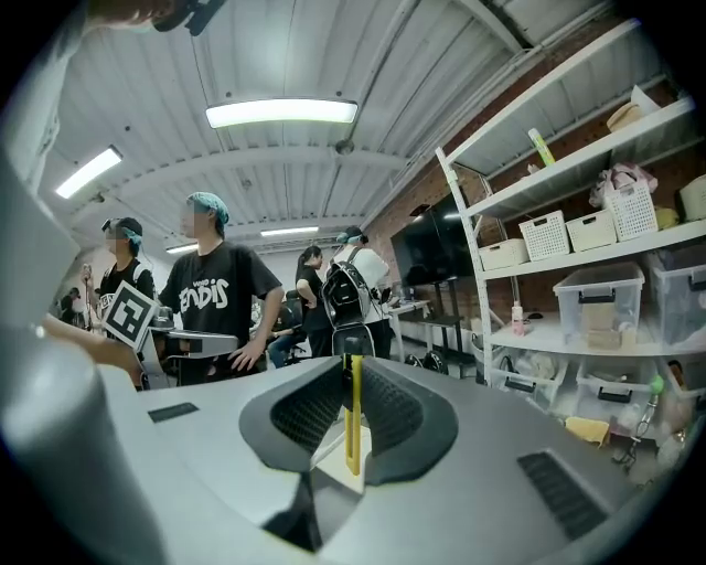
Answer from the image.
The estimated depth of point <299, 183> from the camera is 2.46 meters.
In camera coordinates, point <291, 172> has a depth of 2.15 meters.
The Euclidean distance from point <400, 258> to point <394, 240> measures 0.28 meters.
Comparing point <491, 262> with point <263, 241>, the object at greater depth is point <263, 241>.
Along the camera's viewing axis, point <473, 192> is 1.38 meters out.
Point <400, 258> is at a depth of 2.10 meters.
